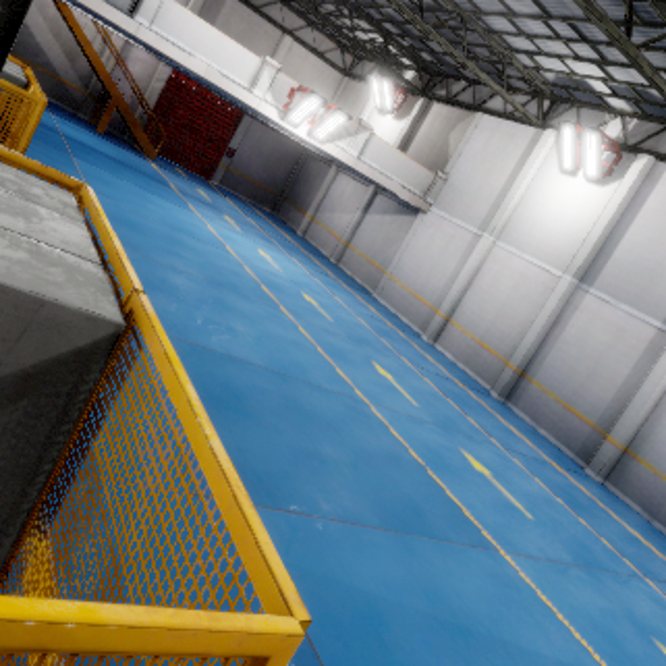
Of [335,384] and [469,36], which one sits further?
[469,36]

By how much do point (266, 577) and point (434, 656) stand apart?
4.89 meters

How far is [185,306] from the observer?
11.7 metres

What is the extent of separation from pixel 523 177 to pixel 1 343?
20.8m

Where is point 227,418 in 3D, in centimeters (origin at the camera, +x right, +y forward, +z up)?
(-127, 821, -104)

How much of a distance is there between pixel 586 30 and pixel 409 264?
10968mm

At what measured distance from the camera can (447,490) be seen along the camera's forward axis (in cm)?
988

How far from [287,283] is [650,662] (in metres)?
13.2

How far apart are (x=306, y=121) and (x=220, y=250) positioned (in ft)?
20.3

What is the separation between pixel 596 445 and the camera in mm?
16592

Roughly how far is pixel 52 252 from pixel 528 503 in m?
10.1

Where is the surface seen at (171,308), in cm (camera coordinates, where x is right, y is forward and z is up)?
(-264, 1112, 42)

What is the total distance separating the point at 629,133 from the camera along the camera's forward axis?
18857 millimetres

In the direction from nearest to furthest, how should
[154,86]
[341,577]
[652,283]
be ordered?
[341,577] < [652,283] < [154,86]

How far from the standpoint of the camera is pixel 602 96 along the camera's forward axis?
19.2 metres

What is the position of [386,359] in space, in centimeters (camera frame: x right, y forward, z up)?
(136, 1632, -66)

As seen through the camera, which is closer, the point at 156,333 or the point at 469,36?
the point at 156,333

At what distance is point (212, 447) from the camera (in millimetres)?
2033

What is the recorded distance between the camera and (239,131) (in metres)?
33.0

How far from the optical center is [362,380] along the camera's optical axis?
13221 mm

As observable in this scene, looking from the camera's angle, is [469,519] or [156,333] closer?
[156,333]

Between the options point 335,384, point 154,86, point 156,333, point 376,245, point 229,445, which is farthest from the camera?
point 154,86

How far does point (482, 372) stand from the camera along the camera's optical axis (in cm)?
2040
